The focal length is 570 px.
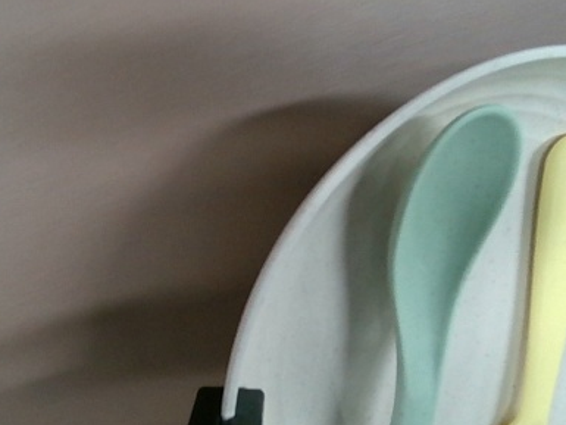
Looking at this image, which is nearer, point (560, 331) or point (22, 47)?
point (22, 47)

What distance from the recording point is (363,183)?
0.156 meters

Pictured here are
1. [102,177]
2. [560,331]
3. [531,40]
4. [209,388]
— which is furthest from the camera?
[531,40]

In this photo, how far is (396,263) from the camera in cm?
15.6

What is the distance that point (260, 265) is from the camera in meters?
0.202

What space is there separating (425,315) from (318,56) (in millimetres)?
93

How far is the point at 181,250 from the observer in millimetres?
191

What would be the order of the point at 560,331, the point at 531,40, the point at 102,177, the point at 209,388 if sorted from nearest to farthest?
1. the point at 209,388
2. the point at 102,177
3. the point at 560,331
4. the point at 531,40

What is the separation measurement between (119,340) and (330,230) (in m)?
0.084

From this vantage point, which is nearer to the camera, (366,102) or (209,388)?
(209,388)

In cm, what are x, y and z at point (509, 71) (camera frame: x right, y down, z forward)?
(5.9, -3.7, 15.1)

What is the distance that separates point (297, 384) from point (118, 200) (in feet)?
0.263

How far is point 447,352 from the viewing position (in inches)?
7.66

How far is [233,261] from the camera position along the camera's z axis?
0.198 meters

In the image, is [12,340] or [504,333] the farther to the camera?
[504,333]

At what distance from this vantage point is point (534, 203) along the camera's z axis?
0.190 m

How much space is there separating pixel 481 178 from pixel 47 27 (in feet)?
0.431

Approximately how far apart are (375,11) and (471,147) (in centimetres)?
7.3

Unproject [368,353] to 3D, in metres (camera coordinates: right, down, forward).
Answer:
(0.026, 0.044, 0.177)

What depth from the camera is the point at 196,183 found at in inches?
7.43

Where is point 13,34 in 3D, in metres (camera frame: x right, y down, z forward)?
(-0.078, -0.051, 0.163)

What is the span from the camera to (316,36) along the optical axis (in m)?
0.194

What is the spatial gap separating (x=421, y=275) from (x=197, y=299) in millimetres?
78
